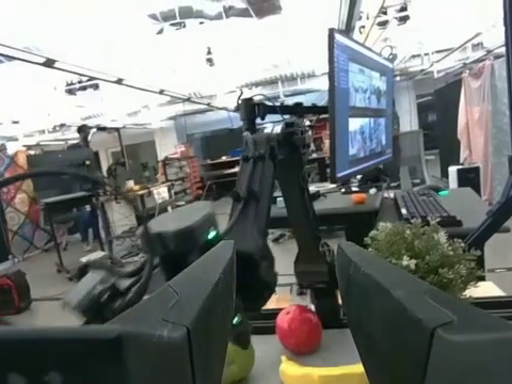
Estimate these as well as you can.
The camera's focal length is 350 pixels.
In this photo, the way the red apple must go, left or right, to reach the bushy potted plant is right.
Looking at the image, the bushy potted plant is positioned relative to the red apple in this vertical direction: up.
